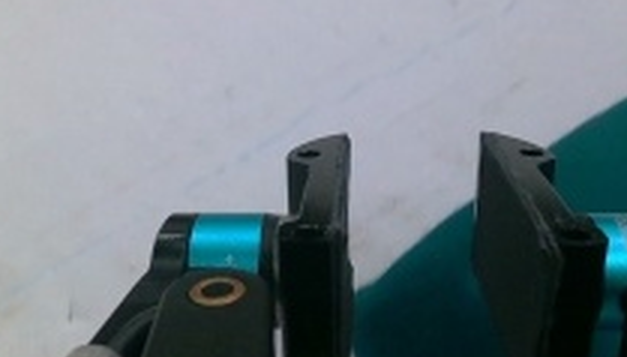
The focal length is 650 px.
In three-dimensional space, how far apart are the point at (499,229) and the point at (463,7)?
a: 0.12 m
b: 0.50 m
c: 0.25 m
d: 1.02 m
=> a: 0.12 m
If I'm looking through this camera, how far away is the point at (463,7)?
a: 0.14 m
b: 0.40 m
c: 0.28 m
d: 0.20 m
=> d: 0.20 m
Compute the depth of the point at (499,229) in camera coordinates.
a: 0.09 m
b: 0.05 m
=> a: 0.09 m
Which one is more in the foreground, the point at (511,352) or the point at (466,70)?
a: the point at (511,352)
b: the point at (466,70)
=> a: the point at (511,352)
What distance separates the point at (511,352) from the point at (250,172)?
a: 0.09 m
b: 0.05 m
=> a: 0.09 m
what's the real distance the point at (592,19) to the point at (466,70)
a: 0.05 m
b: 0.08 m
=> a: 0.05 m
